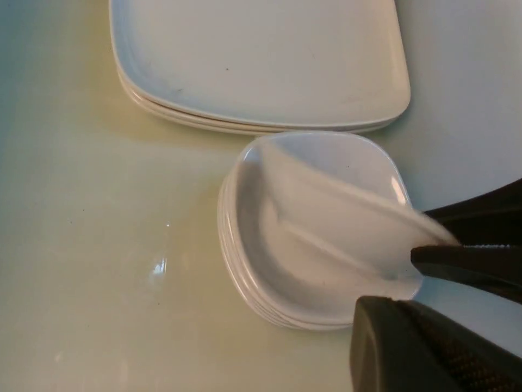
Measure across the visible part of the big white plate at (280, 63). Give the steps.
Real size ~ 22.9 cm
Opposite edges: (117, 63), (404, 63)
Size in the image = 404 - 117 = 287 px
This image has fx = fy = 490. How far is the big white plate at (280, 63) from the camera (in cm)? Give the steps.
Depth = focal length * real size / size in the image = 490 * 22.9 / 287 = 39.1 cm
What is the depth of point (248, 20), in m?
0.39
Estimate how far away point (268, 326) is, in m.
0.34
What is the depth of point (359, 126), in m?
0.38
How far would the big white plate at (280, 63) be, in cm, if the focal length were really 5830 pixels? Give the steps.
Depth = focal length * real size / size in the image = 5830 * 22.9 / 287 = 465.2 cm
